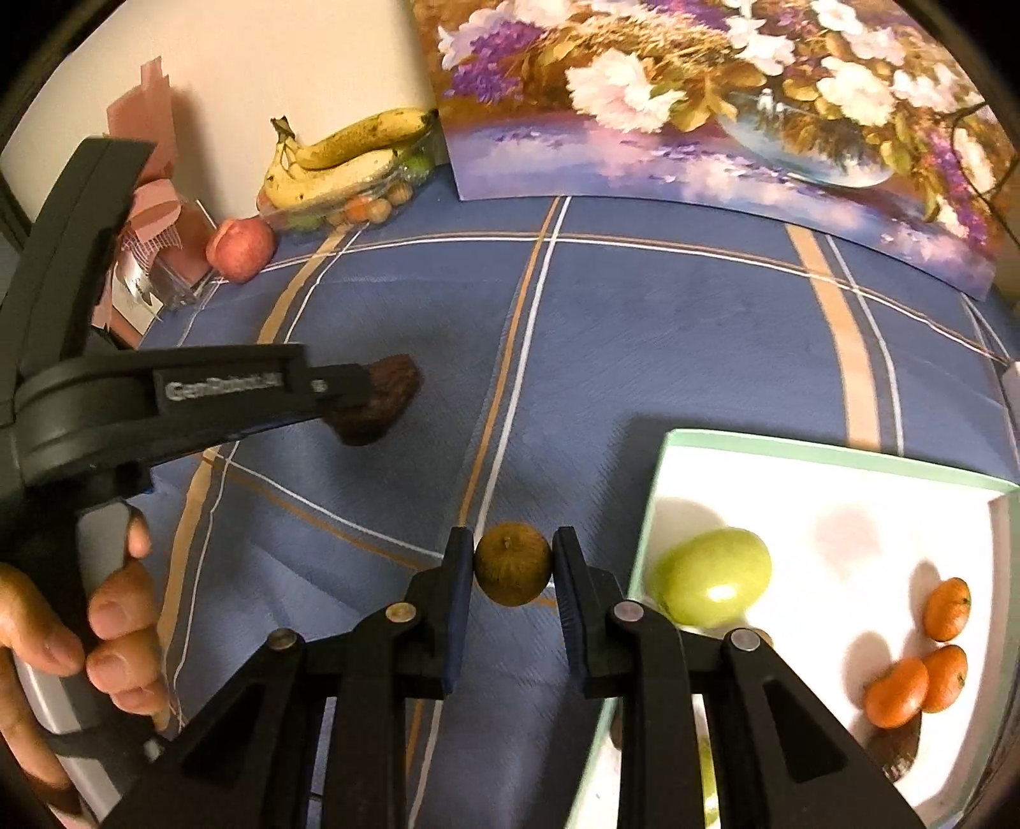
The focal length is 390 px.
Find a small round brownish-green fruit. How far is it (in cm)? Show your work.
Position in the image: (513, 564)
Edge pixels: (512, 521), (512, 607)
Span in the image = 607 - 521 = 86 px
Actual span ≈ 2.7 cm
Distance = focal length * actual span / span in the image = 390 * 2.7 / 86 = 12.2 cm
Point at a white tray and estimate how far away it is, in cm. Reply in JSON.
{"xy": [829, 511], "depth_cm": 14.3}
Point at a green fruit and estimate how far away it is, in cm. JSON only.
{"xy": [713, 576], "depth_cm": 11.9}
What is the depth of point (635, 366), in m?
0.198
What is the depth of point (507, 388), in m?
0.210
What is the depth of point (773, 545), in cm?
14.5
